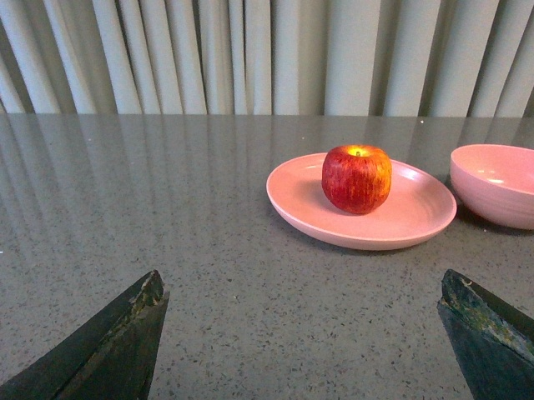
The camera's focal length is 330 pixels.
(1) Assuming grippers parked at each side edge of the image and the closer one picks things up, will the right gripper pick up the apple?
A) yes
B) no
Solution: A) yes
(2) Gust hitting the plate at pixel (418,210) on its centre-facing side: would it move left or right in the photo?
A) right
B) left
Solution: A) right
